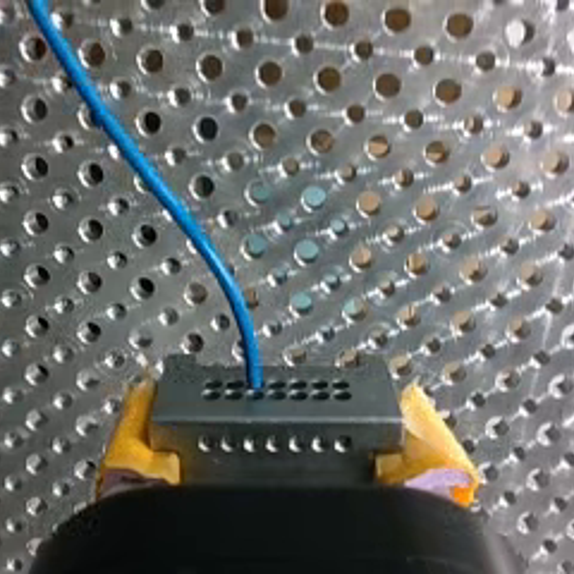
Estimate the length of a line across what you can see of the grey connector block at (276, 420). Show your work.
Physical span ~ 4.4 cm
Opposite edges: (151, 420), (400, 420)
Span in the image = 400 - 151 = 249 px
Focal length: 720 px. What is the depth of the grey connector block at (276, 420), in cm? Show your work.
Depth = focal length * physical span / span in the image = 720 * 4.4 / 249 = 12.7 cm
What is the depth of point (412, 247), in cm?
26.1
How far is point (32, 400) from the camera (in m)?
0.289
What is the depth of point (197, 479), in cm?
13.1
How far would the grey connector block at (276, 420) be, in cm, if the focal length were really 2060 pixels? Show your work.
Depth = focal length * physical span / span in the image = 2060 * 4.4 / 249 = 36.4 cm
